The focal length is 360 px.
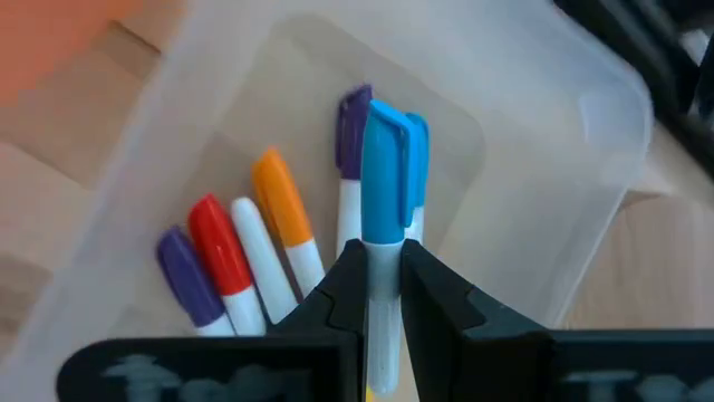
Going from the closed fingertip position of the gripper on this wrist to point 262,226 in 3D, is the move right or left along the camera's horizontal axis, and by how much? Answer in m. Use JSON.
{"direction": "left", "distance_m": 0.046}

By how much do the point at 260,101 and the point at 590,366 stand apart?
5.37 inches

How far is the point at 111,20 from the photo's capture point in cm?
12.8

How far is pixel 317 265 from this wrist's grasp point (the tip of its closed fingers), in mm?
46

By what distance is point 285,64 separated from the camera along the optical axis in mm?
145

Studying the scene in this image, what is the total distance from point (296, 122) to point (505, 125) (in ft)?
0.324

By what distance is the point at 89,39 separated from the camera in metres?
0.127

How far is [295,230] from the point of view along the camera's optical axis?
0.141 meters

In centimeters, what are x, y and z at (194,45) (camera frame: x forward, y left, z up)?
(13.6, 6.1, 5.8)

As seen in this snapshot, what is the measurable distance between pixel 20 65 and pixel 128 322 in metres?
0.099

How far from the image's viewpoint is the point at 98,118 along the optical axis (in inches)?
5.16

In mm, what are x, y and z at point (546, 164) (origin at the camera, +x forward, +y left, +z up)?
(180, -95, 18)

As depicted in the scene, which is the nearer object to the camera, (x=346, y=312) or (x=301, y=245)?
(x=346, y=312)

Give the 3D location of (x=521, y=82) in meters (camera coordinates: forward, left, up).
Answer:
(0.172, -0.079, 0.056)

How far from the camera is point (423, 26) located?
6.18 inches

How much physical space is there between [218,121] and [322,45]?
5.2cm

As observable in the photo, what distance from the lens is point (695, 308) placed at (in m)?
0.175

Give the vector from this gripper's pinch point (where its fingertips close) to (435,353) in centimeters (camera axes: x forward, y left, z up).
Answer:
(-3.2, -0.6, -1.4)

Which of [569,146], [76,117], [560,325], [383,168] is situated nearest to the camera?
[383,168]

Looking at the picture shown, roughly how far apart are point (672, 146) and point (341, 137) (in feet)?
0.617

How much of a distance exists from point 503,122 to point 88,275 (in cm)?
18.6

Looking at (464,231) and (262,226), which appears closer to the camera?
(262,226)

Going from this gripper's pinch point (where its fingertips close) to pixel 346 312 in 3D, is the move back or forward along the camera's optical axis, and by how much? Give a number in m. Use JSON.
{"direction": "back", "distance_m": 0.042}

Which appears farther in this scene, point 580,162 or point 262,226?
point 580,162

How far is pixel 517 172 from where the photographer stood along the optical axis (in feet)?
0.579

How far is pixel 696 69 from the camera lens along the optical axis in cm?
17.4

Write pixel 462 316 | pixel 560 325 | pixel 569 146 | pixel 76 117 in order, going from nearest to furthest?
pixel 462 316
pixel 76 117
pixel 560 325
pixel 569 146
